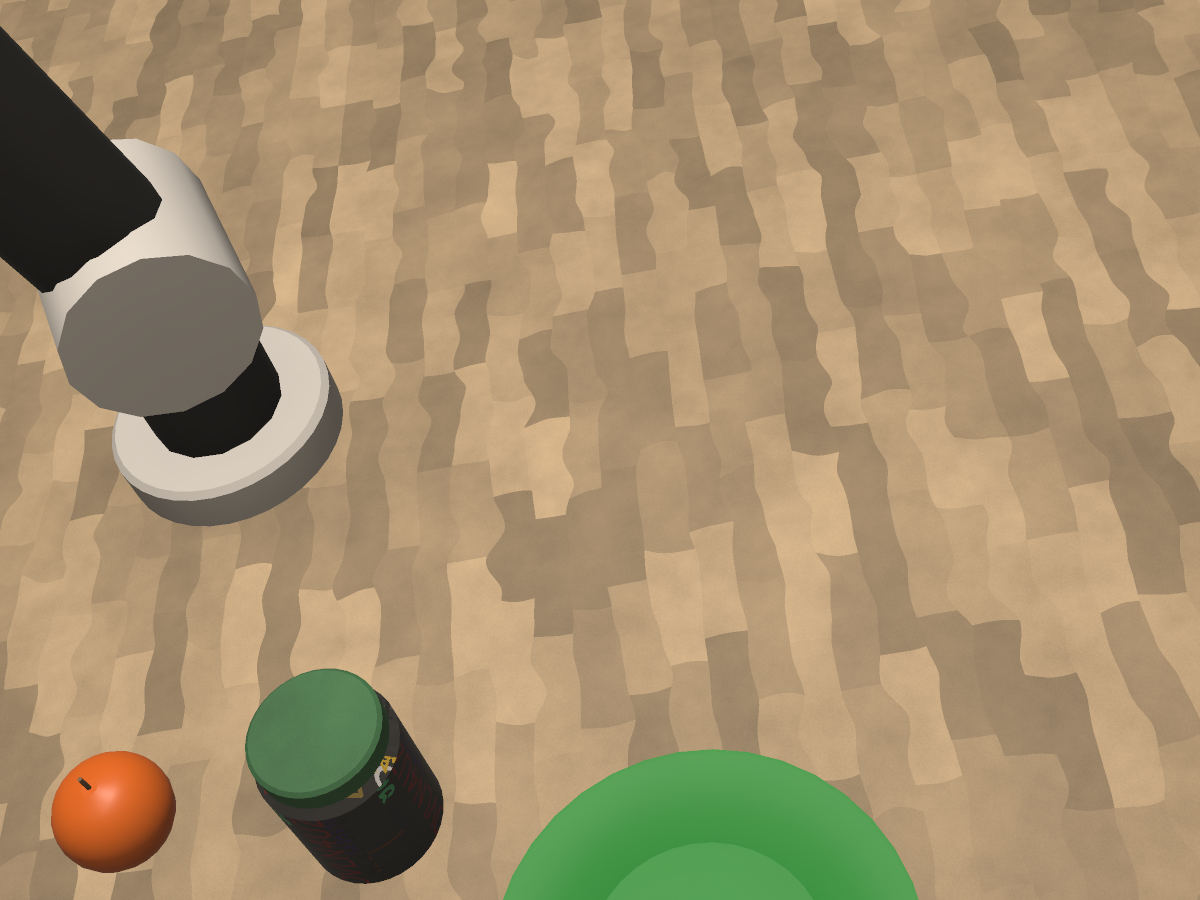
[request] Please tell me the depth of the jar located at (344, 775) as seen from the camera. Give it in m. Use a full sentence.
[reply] From where the picture was taken, the jar located at (344, 775) is about 0.638 m away.
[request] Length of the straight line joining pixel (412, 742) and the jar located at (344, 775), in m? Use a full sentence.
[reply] The distance separating pixel (412, 742) and the jar located at (344, 775) is roughly 0.061 m.
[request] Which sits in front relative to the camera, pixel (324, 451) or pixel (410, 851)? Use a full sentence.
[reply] Depth-wise, of pixel (324, 451) and pixel (410, 851), the nearer is pixel (410, 851).
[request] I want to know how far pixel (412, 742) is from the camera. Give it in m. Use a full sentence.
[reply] Pixel (412, 742) is at a depth of 0.695 m.
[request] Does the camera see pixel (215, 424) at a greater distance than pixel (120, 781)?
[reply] yep
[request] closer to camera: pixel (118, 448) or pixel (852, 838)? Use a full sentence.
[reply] Of the two, pixel (118, 448) and pixel (852, 838), the one nearest the camera is pixel (852, 838).
